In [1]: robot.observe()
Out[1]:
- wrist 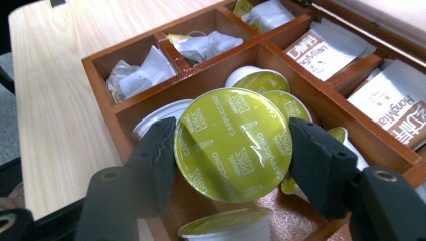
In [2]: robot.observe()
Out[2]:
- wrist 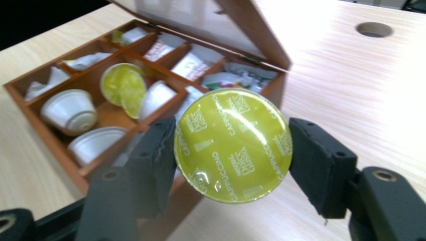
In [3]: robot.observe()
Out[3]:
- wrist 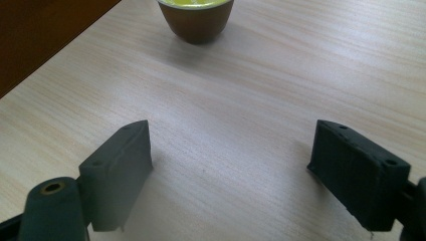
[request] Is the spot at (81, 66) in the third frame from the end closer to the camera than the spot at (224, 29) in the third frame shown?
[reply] no
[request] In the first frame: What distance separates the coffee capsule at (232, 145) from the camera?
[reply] 88 mm
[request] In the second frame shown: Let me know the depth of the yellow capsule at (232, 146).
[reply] 89 mm
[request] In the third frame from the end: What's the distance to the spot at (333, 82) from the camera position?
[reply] 143 mm
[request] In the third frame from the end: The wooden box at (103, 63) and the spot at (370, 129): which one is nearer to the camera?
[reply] the spot at (370, 129)
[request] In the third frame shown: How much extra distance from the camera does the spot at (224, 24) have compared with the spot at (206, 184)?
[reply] 35 mm
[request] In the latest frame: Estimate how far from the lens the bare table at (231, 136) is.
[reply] 113 mm
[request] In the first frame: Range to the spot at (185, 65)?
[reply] 161 mm
